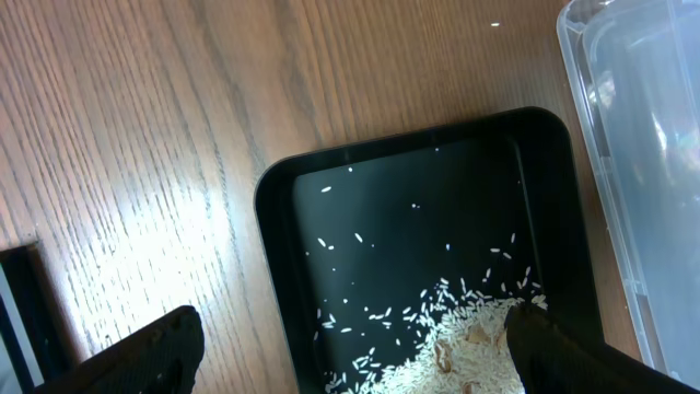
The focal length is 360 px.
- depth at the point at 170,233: 22.8cm
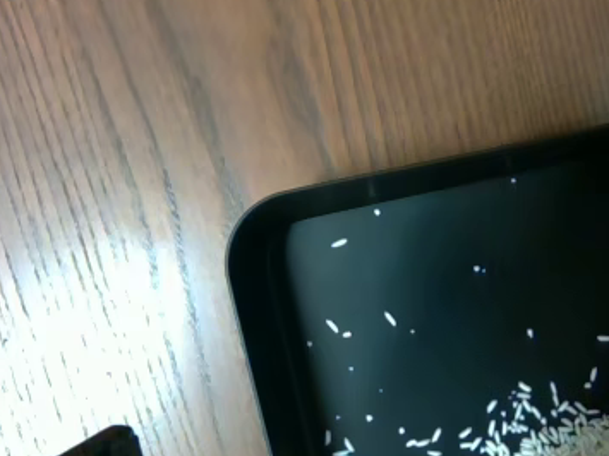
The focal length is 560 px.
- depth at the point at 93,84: 24.5cm
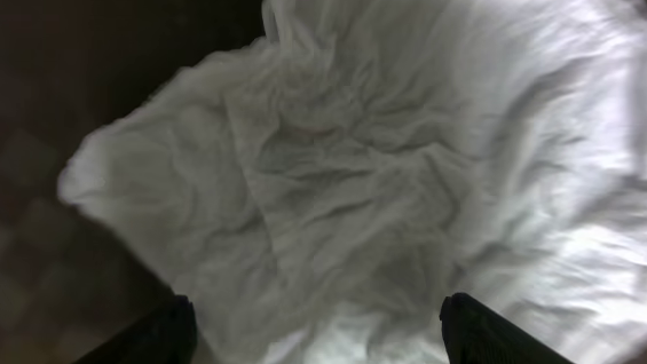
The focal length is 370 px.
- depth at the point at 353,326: 10.9cm
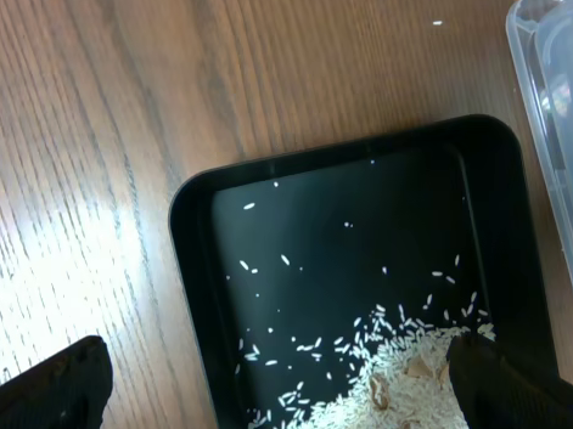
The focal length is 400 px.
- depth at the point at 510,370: 7.1cm
